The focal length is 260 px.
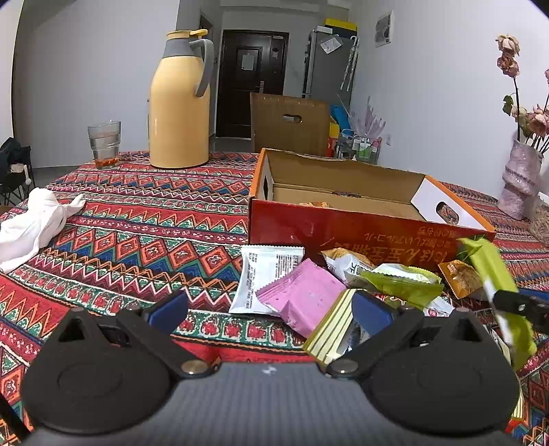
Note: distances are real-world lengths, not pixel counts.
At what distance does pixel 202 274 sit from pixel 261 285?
2.72 inches

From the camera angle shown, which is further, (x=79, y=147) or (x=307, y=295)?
(x=79, y=147)

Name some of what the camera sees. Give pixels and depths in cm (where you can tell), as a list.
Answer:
- white cloth [33,222]
- pink packet [306,297]: 18.7 cm
- glass [104,143]
- brown cardboard box [288,125]: 110.8 cm
- white packet [264,278]: 21.6 cm
- yellow thermos jug [179,107]: 45.6 cm

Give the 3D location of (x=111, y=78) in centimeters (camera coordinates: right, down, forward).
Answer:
(-176.1, -167.3, 207.1)

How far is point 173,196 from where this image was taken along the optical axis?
1.291 ft

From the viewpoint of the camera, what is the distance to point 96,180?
1.436 ft

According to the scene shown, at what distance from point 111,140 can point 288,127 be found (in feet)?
2.671

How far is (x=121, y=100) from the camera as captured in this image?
2.218 meters

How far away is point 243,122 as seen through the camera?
14.626ft

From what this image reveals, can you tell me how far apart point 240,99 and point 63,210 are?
182.57 inches

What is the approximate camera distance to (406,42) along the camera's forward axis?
4.336 ft

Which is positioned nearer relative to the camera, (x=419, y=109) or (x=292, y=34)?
(x=419, y=109)

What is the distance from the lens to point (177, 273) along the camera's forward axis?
0.780 feet

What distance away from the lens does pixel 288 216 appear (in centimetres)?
24.3

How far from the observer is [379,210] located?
42.6 centimetres

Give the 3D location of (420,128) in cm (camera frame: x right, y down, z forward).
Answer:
(94.1, -63.1, 132.3)

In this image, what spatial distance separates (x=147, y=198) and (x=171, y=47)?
334 mm

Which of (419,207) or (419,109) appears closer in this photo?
(419,207)
